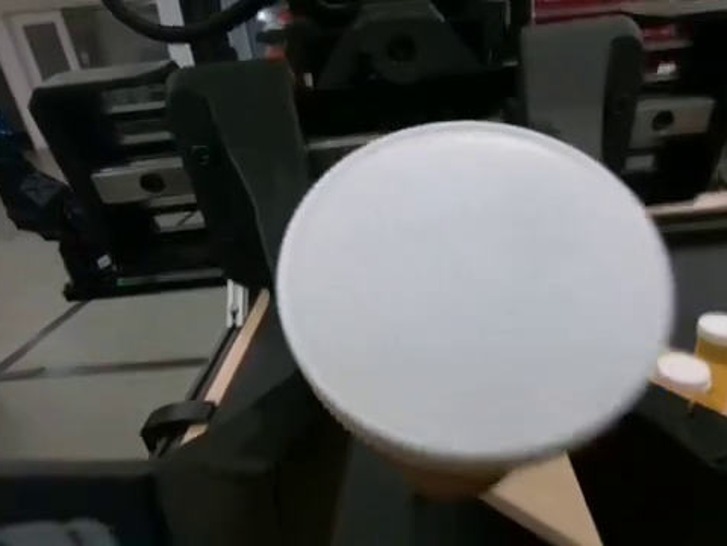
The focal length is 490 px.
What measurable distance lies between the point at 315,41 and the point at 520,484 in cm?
25.1

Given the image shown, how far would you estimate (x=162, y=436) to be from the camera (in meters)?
0.44

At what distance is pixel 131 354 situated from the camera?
7.821 ft

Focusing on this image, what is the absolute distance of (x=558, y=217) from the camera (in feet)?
0.20

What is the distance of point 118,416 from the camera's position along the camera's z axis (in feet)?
6.41

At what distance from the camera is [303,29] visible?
0.459 feet

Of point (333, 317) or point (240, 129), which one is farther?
point (240, 129)

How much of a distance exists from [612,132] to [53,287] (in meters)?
3.76

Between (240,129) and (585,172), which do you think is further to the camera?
(240,129)

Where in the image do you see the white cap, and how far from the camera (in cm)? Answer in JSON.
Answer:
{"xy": [479, 288], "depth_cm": 5.7}

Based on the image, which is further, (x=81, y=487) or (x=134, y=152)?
(x=134, y=152)

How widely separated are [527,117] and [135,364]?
246.7cm

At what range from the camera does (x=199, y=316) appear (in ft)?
8.68

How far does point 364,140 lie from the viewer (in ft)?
0.45

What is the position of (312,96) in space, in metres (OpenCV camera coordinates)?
(-0.014, -0.048, 0.135)

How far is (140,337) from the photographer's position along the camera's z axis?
2.53 meters

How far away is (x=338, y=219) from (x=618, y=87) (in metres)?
0.09

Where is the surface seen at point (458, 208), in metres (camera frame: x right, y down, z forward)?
(0.012, -0.008, 0.063)
